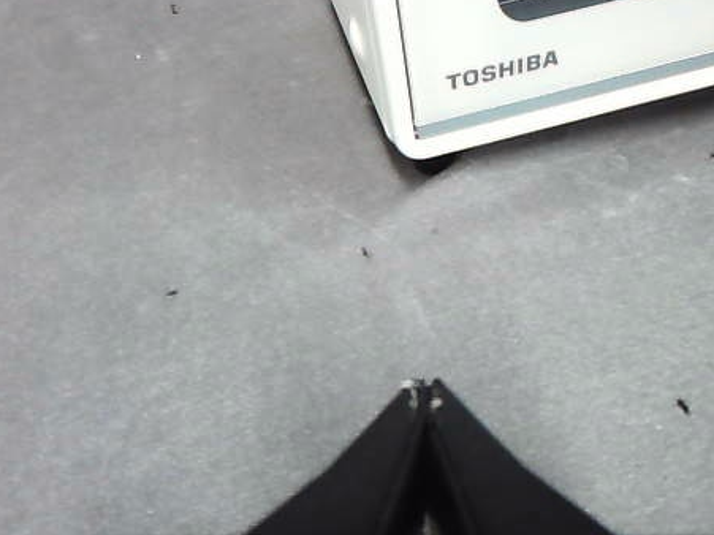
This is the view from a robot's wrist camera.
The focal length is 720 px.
Out of the surface at 426,72 and the surface at 2,233, which is closer in?
surface at 426,72
Out of the surface at 338,176 and the surface at 621,431, which is closer in?
surface at 621,431
Out of the surface at 190,216 and the surface at 178,49, which is closer in?
surface at 190,216
what is distance of the surface at 132,165 to the camera
Use mm. Roughly is fine.
338
